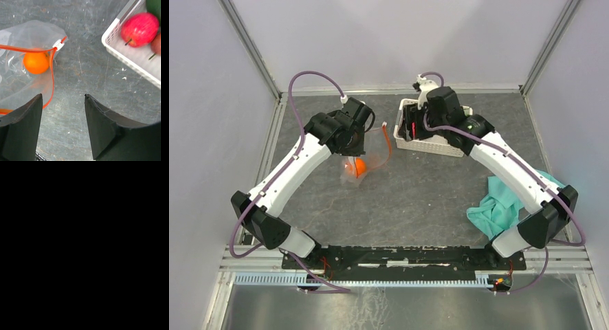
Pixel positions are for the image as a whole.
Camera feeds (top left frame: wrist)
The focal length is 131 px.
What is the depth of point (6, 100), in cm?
48.0
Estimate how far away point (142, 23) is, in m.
0.290
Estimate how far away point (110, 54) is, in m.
0.377
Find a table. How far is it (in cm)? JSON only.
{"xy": [91, 67], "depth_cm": 39.3}
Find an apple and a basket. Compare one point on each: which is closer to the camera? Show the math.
Apple: pixel (139, 28), depth ≈ 29.0 cm
Basket: pixel (118, 38), depth ≈ 37.0 cm
Comparison: 29.0 < 37.0
Closer to the camera: apple
